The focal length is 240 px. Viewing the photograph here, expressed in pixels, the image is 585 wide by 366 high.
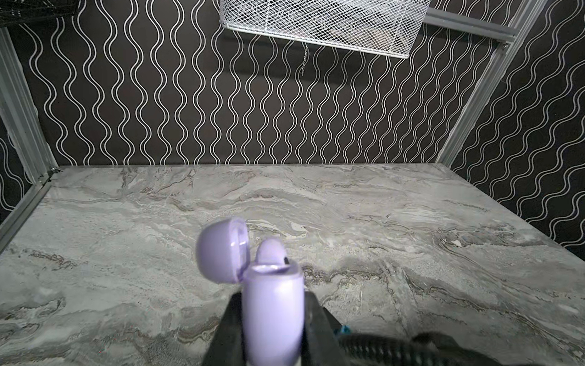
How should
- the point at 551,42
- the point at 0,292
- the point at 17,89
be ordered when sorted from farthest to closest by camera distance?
the point at 551,42, the point at 17,89, the point at 0,292

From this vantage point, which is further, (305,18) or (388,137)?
(388,137)

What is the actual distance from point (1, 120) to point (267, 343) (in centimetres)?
63.0

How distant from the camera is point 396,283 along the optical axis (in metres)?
0.435

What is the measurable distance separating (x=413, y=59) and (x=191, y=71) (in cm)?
60.2

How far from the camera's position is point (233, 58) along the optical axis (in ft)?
1.721

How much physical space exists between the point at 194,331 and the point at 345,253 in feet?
0.920

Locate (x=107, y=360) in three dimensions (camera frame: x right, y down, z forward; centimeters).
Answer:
(-20.8, 18.6, 26.3)

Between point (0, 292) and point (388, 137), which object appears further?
point (388, 137)

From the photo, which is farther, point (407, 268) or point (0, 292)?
point (407, 268)

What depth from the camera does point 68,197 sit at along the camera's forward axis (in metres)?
0.424

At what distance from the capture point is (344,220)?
53.8 centimetres

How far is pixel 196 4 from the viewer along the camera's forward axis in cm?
44.7

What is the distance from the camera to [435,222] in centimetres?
60.1

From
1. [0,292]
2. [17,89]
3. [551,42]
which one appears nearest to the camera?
[0,292]

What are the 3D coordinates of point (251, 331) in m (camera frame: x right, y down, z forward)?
(-0.012, 0.041, 0.072)

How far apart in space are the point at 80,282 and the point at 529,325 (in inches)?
27.21

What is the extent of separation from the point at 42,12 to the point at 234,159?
442 millimetres

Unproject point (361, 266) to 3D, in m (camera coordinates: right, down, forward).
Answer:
(0.122, 0.139, 0.448)

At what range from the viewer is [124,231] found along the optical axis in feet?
1.294

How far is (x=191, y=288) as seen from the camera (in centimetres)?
34.7

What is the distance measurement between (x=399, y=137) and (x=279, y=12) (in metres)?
0.592

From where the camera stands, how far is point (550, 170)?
0.681 meters
